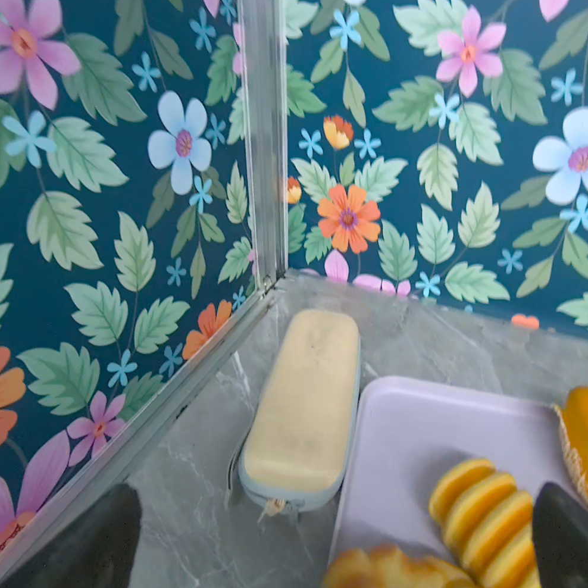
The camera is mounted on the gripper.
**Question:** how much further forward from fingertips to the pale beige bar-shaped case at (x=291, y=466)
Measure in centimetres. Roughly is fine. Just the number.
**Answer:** 12

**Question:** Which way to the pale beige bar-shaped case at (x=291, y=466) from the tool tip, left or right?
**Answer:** left

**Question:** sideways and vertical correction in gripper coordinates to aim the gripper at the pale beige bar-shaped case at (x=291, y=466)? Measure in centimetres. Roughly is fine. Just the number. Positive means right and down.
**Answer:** [-3, 13]

